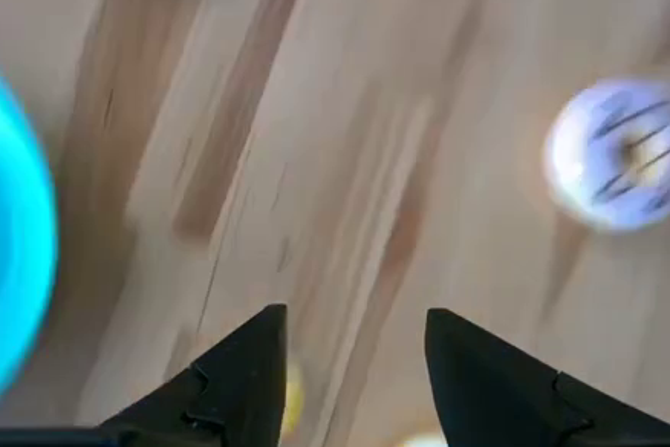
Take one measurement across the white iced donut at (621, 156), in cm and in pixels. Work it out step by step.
Physical span: about 8.3 cm
Edge pixels: (621, 80), (621, 230)
Span in pixels = 230 - 80 = 150 px
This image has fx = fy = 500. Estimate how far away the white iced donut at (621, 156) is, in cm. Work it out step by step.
Distance = focal length * physical span / span in pixels = 500 * 8.3 / 150 = 27.7 cm
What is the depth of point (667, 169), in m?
0.276
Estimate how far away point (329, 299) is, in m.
0.264
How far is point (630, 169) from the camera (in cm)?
27.2
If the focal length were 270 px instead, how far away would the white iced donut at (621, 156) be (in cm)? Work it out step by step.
Distance = focal length * physical span / span in pixels = 270 * 8.3 / 150 = 14.9 cm
